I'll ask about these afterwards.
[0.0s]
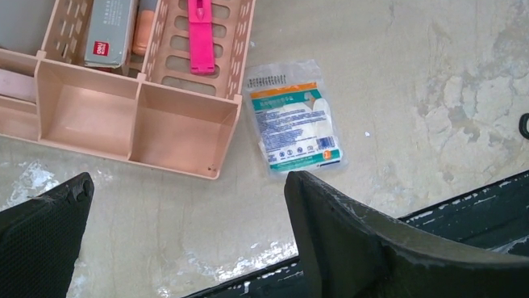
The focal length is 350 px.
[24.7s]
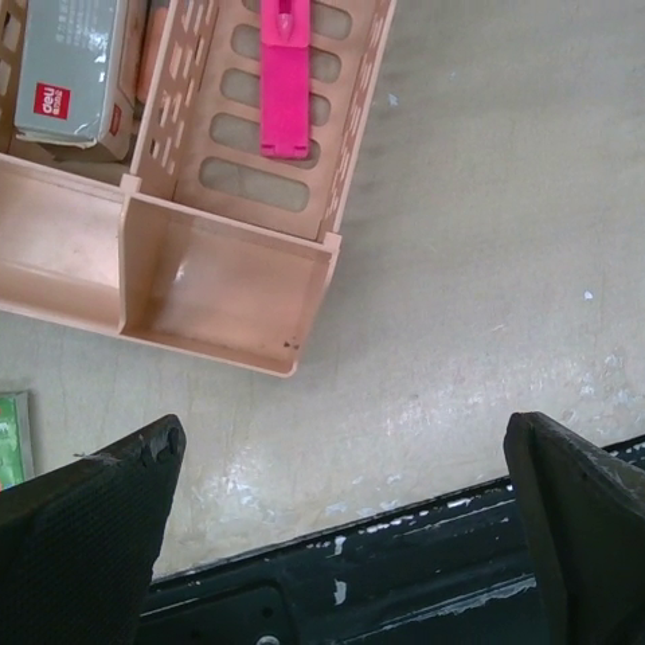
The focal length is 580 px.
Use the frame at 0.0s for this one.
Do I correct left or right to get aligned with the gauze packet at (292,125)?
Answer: Right.
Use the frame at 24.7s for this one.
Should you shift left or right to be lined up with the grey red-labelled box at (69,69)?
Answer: Left.
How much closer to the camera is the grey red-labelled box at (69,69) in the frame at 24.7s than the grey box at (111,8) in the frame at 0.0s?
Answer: 78 mm.
